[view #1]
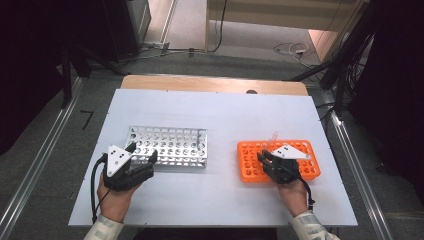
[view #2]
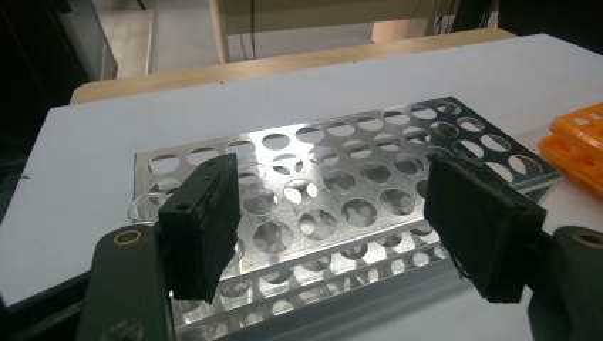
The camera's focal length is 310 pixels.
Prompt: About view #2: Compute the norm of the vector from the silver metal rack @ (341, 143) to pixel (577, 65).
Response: 492 millimetres

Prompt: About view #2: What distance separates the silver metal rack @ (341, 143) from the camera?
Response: 202 millimetres

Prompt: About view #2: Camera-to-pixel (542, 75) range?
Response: 442 millimetres

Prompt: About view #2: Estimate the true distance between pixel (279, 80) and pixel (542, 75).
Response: 379 millimetres

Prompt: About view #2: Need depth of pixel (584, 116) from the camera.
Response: 279 millimetres

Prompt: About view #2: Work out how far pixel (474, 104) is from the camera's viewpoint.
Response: 383 millimetres

